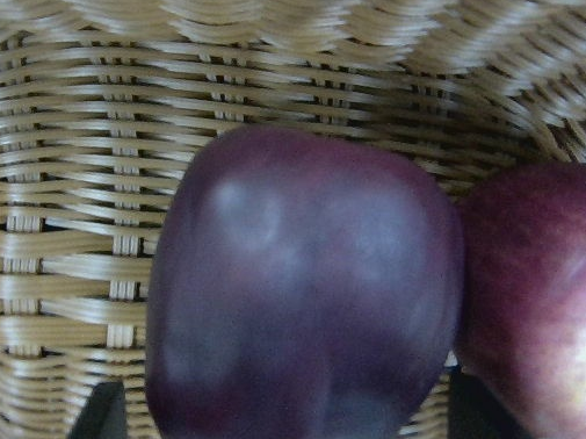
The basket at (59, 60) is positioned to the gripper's left.
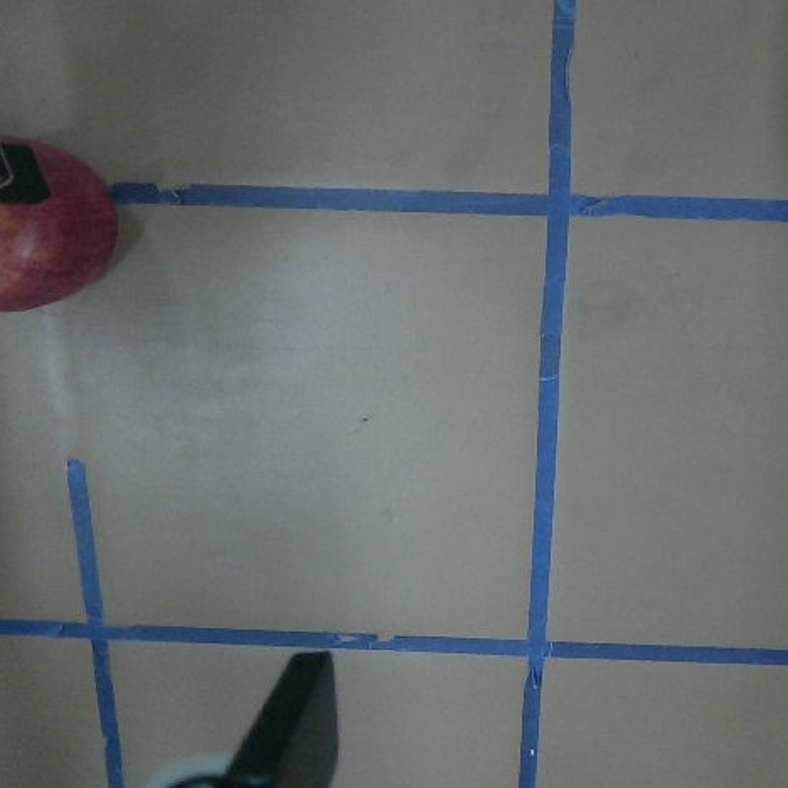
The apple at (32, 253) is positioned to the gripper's left.
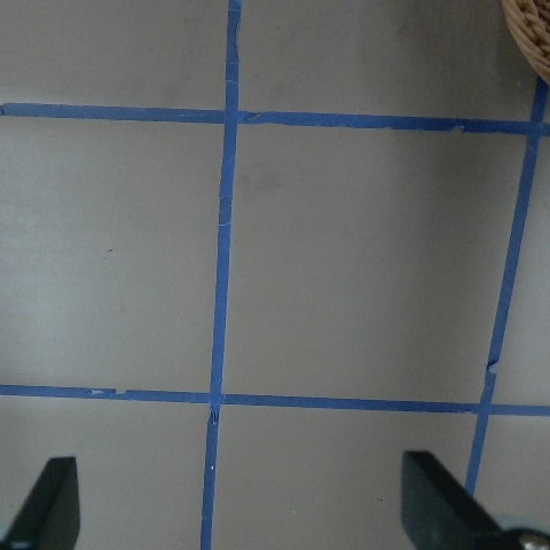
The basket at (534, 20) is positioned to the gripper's right.
